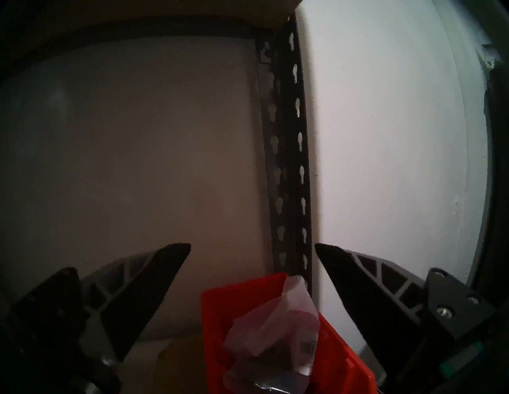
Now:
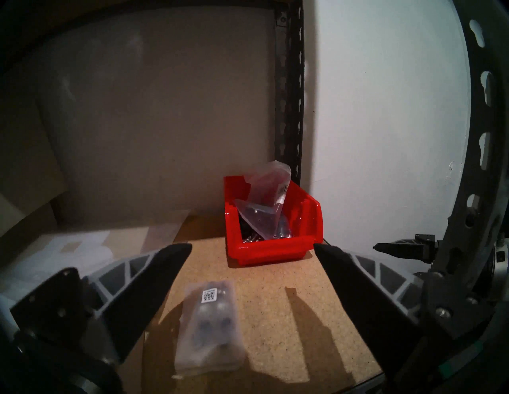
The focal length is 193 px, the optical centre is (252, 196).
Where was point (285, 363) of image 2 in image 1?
out of view
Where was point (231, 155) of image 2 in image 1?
[209, 250]
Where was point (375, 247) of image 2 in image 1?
hidden
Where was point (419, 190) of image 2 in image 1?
[431, 239]
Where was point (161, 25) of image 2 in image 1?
[91, 71]
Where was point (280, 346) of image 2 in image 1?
out of view
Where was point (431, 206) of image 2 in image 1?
[442, 249]
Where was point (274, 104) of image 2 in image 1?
[265, 173]
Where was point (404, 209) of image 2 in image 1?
[419, 262]
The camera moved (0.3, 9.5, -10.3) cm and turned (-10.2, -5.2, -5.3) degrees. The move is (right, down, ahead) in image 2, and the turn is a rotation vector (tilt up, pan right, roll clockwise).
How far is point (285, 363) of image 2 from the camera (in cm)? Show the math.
Match in image 1: out of view, so can't triangulate
Estimated depth ≈ 12.2 cm
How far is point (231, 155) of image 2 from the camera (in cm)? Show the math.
Match in image 1: (209, 250)
Lens distortion: small
With the camera's turn undone = (209, 250) rotated by (10.2, 5.2, 5.3) degrees = (225, 211)
Shift in y = 211 − 155 = 56 px
Pixels from centre = 211 − 196 = 15 px
Depth = (focal length × move down − pixels from centre × move ahead) ÷ shift = (193 × 9.5 − 15 × (-10.3)) ÷ 56 = (1833.5 − (-154.5)) ÷ 56 = 1988 ÷ 56 = 35.5 cm
